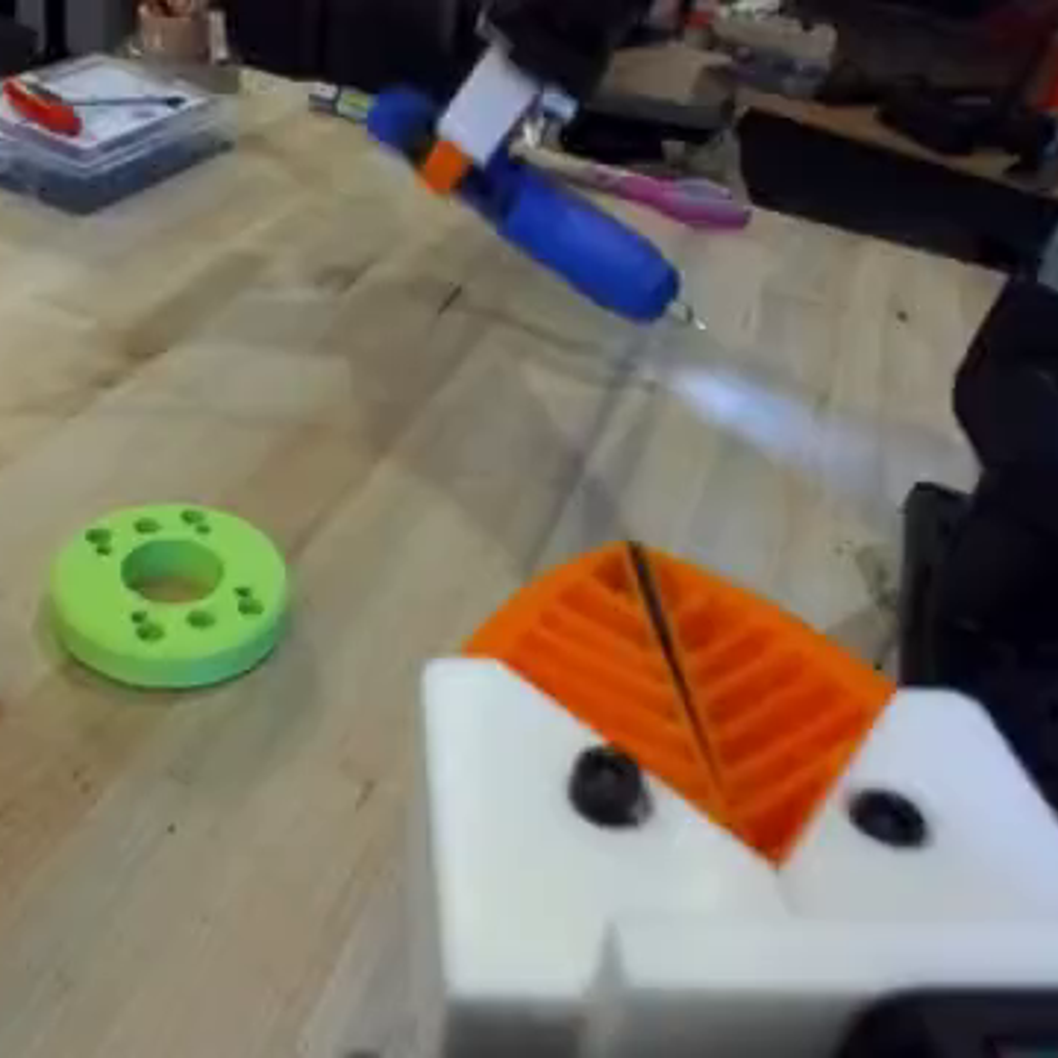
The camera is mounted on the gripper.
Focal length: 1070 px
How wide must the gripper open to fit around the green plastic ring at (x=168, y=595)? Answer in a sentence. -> From the image, the width of the green plastic ring at (x=168, y=595) is estimated at 0.084m.
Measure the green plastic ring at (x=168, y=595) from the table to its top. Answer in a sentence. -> The green plastic ring at (x=168, y=595) rises 0.021m from the table.
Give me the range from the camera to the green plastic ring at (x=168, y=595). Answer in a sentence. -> The green plastic ring at (x=168, y=595) is at a depth of 0.414m.
